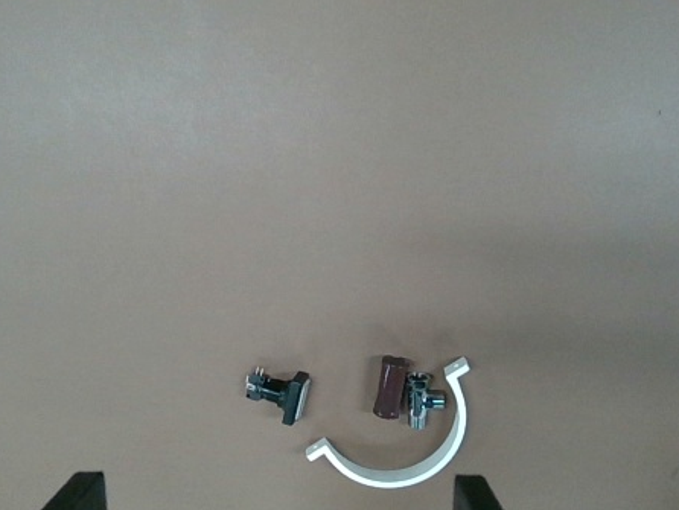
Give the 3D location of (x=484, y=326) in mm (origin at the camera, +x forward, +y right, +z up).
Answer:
(621, 152, -75)

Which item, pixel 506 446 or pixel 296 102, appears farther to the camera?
pixel 506 446

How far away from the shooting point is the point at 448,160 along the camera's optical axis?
594 mm

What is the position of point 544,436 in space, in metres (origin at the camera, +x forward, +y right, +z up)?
(0.639, 0.223, -0.197)

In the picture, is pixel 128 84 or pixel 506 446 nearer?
pixel 128 84

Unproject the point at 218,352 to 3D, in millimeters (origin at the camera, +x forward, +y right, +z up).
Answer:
(629, -131, -106)

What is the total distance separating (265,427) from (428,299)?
228mm

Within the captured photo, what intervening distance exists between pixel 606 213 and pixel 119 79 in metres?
0.50

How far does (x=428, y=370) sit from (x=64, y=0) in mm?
522

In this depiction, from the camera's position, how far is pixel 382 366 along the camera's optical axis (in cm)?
61.1

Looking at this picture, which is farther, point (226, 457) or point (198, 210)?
point (226, 457)

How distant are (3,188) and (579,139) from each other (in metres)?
0.59

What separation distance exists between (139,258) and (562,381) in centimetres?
46.7

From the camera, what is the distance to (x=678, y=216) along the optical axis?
23.63 inches

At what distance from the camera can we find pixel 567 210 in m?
0.60

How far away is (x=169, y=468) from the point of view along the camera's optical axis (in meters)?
0.65

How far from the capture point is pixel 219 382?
2.083 feet

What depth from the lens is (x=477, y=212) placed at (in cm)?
60.2

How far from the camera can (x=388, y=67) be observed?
58.0cm

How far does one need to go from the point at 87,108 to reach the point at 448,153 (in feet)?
1.19

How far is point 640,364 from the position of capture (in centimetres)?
62.5
